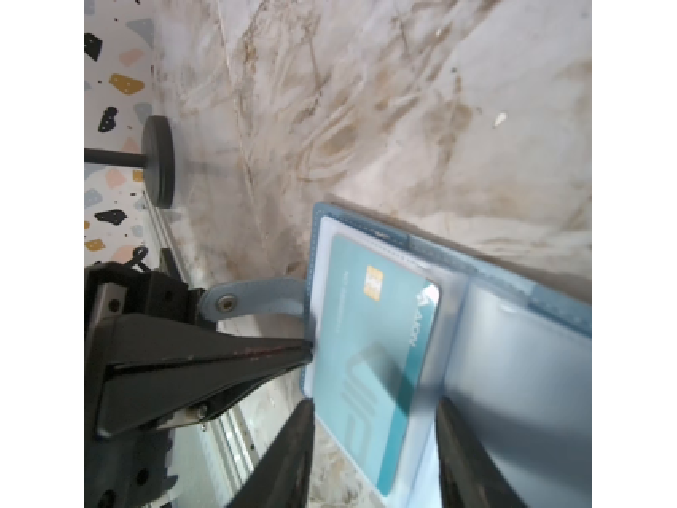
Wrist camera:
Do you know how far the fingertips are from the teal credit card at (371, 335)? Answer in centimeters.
2.5

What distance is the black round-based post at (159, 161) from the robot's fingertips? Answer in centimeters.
39.1

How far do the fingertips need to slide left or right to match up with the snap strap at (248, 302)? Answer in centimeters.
left 6.2

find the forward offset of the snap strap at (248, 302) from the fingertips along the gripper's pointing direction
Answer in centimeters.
5.7

